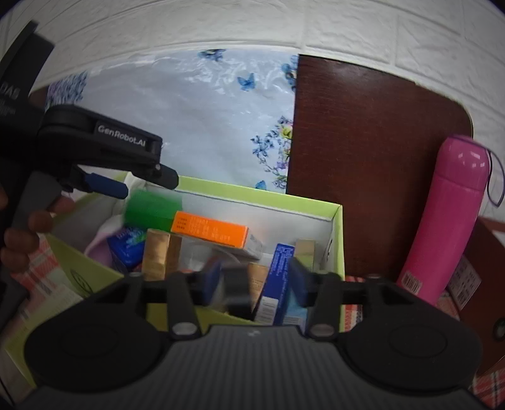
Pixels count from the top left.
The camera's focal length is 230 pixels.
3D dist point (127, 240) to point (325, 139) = 225 mm
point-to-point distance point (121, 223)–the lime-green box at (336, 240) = 219 mm
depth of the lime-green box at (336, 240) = 193 mm
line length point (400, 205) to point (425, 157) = 62 mm
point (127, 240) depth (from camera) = 212 mm
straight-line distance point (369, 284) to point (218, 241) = 127 mm
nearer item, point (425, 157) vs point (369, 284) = Point (369, 284)
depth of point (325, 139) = 223 mm
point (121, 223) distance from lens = 227 mm
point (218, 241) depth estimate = 184 mm
